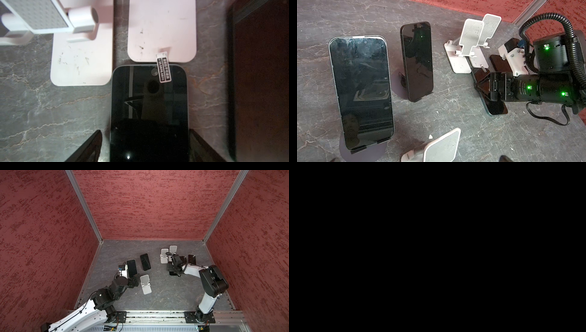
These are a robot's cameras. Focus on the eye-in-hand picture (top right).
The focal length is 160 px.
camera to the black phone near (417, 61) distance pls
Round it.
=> 31 cm.
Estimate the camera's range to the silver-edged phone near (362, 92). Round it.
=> 21 cm.
